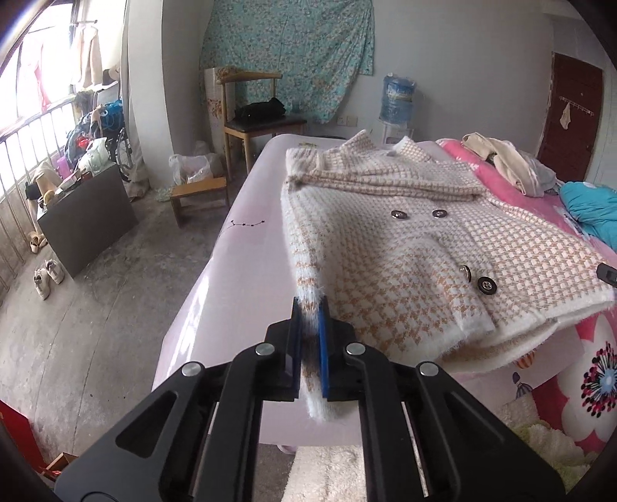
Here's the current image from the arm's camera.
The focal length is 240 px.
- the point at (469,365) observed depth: 6 in
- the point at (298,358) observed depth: 3 in
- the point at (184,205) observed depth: 44 in
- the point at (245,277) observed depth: 11 in
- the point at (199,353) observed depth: 8 in
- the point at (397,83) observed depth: 53 in
